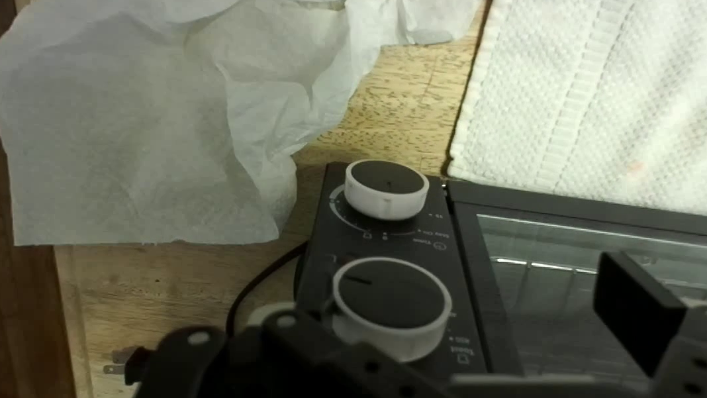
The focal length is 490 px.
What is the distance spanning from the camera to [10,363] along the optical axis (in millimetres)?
1592

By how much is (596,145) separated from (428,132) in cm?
10.8

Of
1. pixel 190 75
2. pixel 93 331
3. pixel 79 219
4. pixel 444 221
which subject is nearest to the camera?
pixel 444 221

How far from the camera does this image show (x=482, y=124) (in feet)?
0.995

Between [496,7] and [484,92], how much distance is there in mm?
48

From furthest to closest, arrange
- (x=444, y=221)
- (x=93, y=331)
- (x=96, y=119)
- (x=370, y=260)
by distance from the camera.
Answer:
1. (x=93, y=331)
2. (x=96, y=119)
3. (x=444, y=221)
4. (x=370, y=260)

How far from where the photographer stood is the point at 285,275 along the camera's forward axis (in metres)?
0.351

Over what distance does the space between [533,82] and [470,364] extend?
0.632 feet

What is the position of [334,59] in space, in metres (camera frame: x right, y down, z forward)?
(-0.009, -0.069, 0.244)

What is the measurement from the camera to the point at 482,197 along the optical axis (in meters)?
0.280

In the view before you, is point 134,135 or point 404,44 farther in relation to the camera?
point 134,135

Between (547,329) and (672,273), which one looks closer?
(547,329)

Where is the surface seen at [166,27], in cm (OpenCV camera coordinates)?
(-9.5, -8.7, 25.5)

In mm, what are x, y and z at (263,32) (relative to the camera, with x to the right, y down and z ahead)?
(-46, -87, 258)

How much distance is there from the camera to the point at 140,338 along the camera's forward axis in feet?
1.234

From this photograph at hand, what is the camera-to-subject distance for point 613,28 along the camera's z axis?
278 millimetres

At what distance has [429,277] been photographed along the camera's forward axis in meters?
0.178

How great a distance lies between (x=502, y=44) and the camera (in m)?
0.284

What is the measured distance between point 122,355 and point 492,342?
311mm

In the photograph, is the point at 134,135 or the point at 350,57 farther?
the point at 134,135

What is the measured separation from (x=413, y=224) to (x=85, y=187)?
8.47 inches

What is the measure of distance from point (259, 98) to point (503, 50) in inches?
5.78

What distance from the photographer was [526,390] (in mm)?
91
